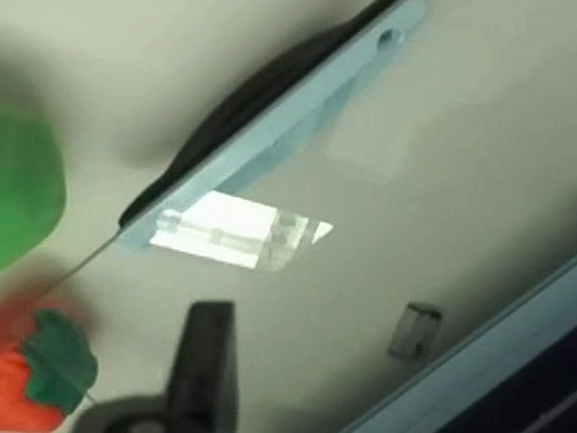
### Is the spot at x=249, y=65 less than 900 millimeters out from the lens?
Yes.

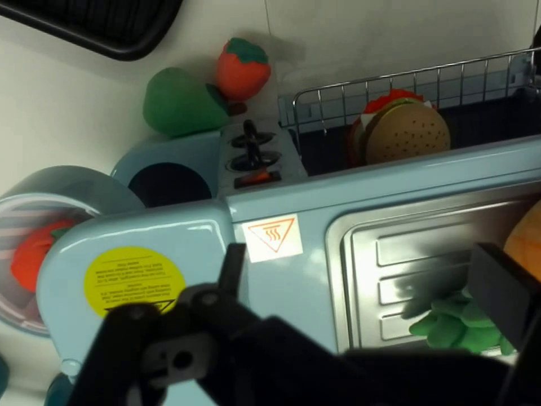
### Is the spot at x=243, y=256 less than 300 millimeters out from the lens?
Yes.

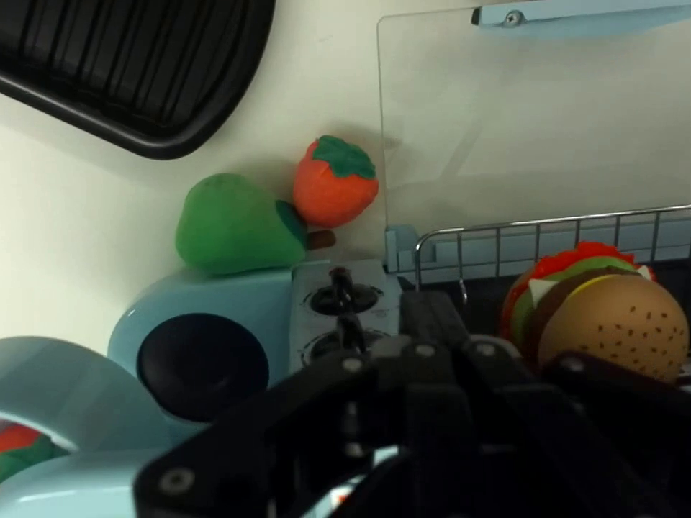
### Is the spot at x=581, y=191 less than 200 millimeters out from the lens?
No.

